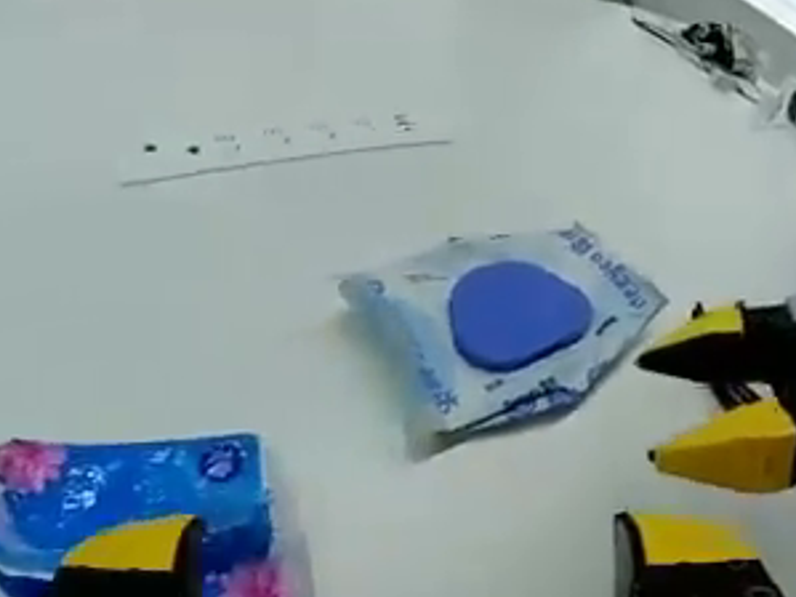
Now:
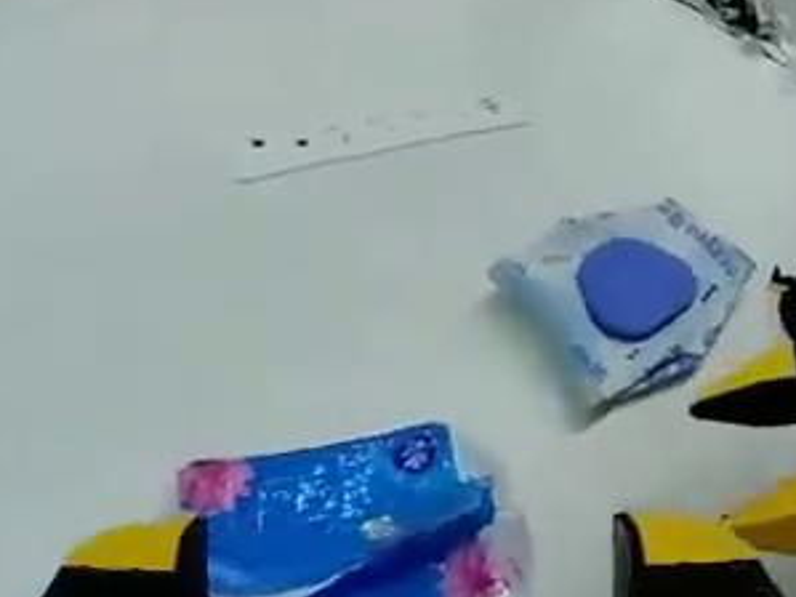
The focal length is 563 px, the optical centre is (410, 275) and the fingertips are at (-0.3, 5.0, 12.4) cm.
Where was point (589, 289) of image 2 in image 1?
[460, 312]
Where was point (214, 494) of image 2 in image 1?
[26, 473]
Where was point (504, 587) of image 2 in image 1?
out of view
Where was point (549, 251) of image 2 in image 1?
[419, 270]
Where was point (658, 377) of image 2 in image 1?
[522, 411]
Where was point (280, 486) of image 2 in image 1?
[88, 475]
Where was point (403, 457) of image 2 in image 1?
[208, 463]
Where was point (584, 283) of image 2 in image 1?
[455, 306]
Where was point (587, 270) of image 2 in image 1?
[461, 292]
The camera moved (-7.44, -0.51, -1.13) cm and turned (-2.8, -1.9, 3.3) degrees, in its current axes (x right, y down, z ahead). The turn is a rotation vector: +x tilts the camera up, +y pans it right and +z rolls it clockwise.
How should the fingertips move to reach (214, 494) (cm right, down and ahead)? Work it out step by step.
Same point in image 1: (26, 473)
Lens distortion: too large to triangulate
Depth by eye ≈ 21.3 cm
Right of the camera ≈ -8.2 cm
Down from the camera ≈ 9.2 cm
Offset = (right, down, depth) - fingertips = (-8.2, 9.2, 21.3) - (-0.3, 5.0, 12.4) = (-7.9, 4.2, 8.9) cm
Between the fingers? no
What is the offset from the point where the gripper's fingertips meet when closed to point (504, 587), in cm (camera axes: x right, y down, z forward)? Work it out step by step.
Same point in image 1: out of view, so can't triangulate
Depth by eye ≈ 21.5 cm
Right of the camera ≈ 4.1 cm
Down from the camera ≈ 13.6 cm
Offset = (right, down, depth) - fingertips = (4.1, 13.6, 21.5) - (-0.3, 5.0, 12.4) = (4.4, 8.6, 9.1) cm
Between the fingers? no
